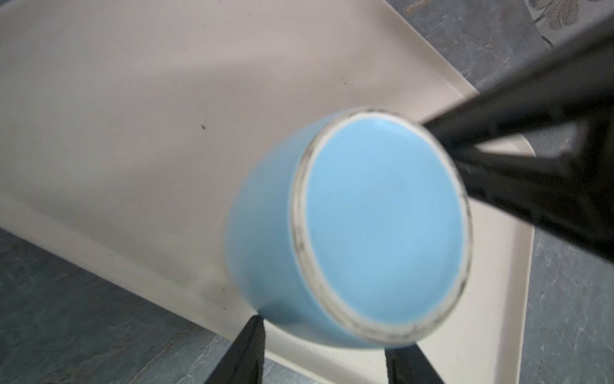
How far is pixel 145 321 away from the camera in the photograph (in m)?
0.127

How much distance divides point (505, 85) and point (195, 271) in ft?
0.506

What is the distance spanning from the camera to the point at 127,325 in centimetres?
12.4

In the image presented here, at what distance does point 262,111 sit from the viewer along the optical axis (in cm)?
16.6

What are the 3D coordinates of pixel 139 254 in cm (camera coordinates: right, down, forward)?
(-8.4, 2.9, 13.0)

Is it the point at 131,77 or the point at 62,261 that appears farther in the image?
the point at 131,77

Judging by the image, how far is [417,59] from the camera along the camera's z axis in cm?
23.0

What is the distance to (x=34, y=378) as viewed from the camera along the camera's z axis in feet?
0.367

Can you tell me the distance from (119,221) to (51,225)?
25 mm

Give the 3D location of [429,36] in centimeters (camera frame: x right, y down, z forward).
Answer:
(13.1, -15.6, 24.8)

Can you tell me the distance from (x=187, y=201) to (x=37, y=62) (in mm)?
96

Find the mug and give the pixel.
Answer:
(366, 229)

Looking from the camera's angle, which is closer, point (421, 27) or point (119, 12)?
point (119, 12)

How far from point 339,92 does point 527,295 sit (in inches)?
9.15

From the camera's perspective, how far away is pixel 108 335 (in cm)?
12.1

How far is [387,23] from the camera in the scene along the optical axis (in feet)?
0.739

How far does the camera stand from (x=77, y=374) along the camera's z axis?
116 millimetres

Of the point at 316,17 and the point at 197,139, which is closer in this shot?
the point at 197,139
